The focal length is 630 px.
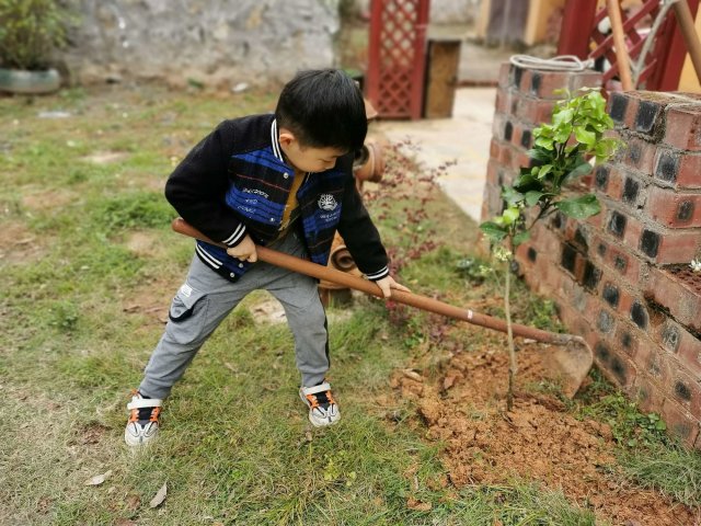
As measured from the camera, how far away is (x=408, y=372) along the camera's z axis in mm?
2629

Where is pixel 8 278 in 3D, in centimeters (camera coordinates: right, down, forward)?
(-176, 8, 323)

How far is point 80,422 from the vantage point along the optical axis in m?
2.31

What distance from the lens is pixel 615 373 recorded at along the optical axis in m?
2.50

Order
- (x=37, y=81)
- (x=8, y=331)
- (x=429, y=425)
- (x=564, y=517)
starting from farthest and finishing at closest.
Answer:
(x=37, y=81) > (x=8, y=331) > (x=429, y=425) > (x=564, y=517)

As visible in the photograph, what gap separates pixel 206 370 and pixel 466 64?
30.8ft

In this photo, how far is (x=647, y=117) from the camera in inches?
86.7

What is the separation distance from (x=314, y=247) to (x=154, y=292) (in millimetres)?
1370

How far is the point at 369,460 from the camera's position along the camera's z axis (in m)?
2.17

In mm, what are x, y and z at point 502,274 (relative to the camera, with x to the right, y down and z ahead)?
(802, 61, 3330)

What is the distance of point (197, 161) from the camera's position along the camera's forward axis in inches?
75.1

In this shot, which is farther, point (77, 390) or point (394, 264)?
point (394, 264)

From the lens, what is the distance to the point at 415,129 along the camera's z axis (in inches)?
254

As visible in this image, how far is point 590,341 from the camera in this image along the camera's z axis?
8.70 feet

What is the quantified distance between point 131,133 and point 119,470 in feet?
14.1

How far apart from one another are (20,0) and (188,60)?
1.81 m

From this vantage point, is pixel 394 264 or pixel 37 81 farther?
pixel 37 81

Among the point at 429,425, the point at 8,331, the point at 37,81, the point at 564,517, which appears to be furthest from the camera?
the point at 37,81

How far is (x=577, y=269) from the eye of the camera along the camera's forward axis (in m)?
2.72

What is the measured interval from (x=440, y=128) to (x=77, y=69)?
4.27 metres

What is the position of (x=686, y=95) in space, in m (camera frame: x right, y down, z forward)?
(1.24, -0.62, 2.32)

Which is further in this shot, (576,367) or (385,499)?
(576,367)

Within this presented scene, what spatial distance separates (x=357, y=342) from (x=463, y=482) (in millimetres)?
885
